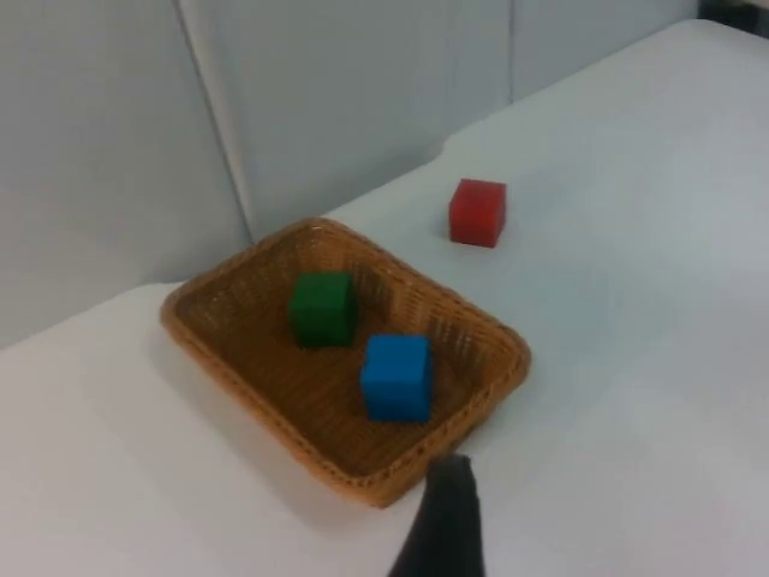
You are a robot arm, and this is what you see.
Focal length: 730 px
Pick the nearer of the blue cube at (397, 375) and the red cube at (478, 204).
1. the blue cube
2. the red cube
1
